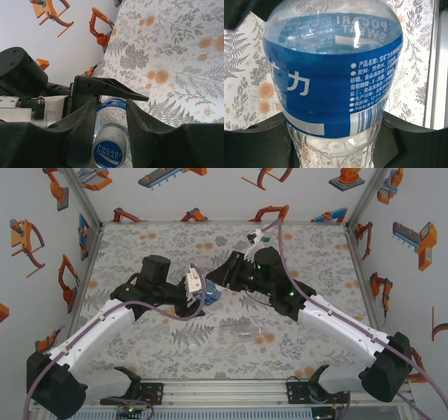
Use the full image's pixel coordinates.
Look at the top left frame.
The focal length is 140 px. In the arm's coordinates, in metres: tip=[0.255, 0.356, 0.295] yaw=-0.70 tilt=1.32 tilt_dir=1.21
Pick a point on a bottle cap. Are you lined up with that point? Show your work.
Bottle cap: at (107, 152)
Going straight down, the gripper lands at: (208, 112)
Offset right in the picture ≈ 0.019 m (measured parallel to the ground, though from here the point appears left of the landing spot)
Offset up in the picture ≈ -0.046 m
Picture right, in the arm's axes = (cos(yaw), sin(yaw)) = (cos(-0.70), sin(-0.70)) = (0.765, -0.644)
Picture up, in the arm's axes = (-sin(yaw), cos(yaw)) = (0.644, 0.765)
Move = offset right × picture right + offset up × picture up = 0.019 × (0.765, -0.644) + (-0.046) × (0.644, 0.765) = (-0.015, -0.047) m
Goal = tip + move = (0.255, 0.356) + (-0.015, -0.047) = (0.240, 0.309) m
Distance to move = √((-0.015)² + (-0.047)²) = 0.049 m
Lined up (within 0.02 m)? 0.049 ≥ 0.02, so no
